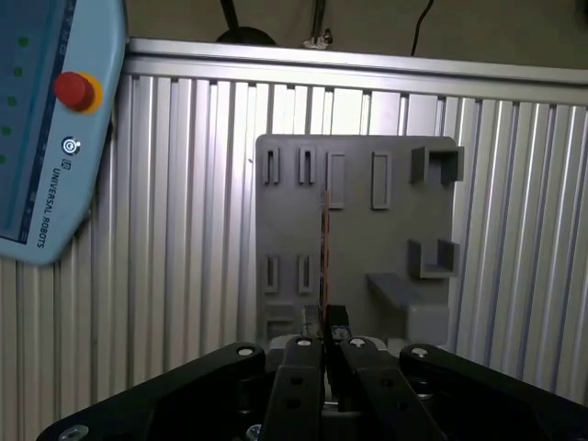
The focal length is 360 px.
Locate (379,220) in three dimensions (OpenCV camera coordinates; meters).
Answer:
(0.089, -0.005, 0.378)

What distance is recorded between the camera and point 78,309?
388 mm

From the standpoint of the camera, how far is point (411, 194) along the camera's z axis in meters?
0.38

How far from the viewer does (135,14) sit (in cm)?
115.6

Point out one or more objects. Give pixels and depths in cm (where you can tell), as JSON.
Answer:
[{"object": "ram", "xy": [323, 243]}, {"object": "holder plate", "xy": [386, 231], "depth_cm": 37.9}, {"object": "teach pendant", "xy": [46, 120], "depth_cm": 33.3}]

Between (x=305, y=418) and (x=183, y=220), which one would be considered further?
(x=183, y=220)

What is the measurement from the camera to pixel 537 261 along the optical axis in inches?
15.44

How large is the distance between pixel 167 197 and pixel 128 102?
4.08 inches

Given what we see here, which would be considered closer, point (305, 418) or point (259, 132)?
point (305, 418)

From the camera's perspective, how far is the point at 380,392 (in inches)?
3.32

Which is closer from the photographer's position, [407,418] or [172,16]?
[407,418]

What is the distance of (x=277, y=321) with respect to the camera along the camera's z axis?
14.68 inches

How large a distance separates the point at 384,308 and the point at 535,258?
0.571 feet

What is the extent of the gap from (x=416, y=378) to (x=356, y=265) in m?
0.27

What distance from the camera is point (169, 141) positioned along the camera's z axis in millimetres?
375

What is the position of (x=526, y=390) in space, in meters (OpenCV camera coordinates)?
(0.058, 0.041, 0.090)

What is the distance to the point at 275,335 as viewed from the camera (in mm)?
368

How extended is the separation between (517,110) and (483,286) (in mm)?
190
